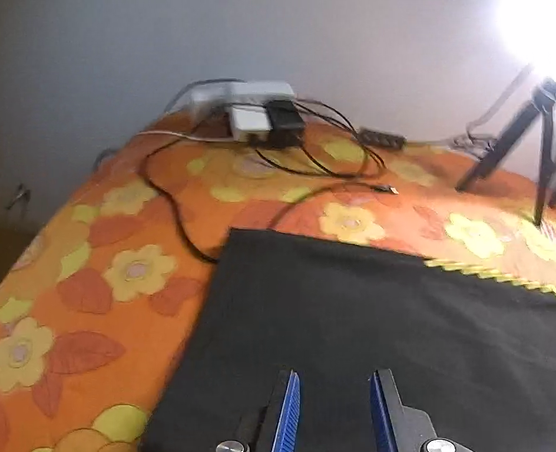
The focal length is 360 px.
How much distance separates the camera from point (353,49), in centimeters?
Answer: 48.6
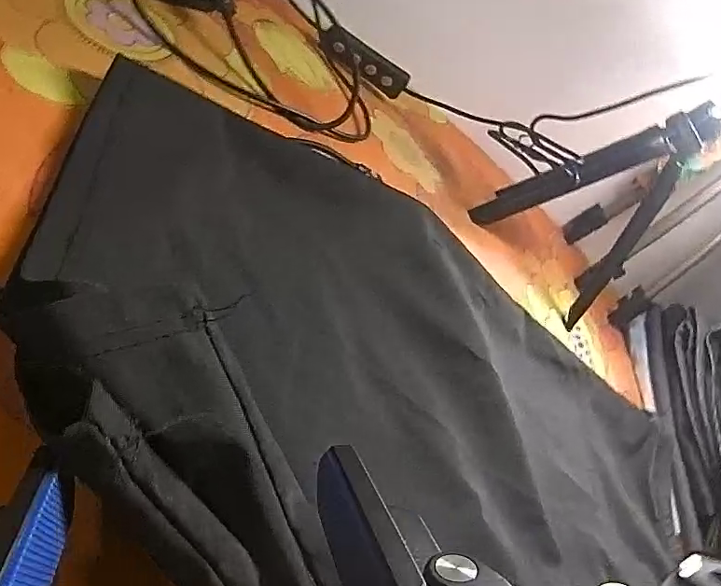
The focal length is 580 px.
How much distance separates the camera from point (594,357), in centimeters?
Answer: 47.4
